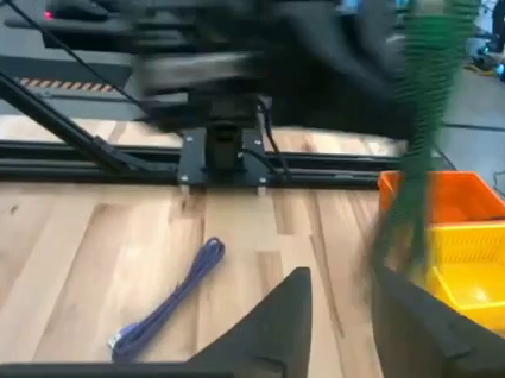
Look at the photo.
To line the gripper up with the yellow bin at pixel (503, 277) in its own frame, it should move 9.3 inches to the right and 7.3 inches down.
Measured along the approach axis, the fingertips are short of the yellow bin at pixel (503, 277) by 12.9 inches.
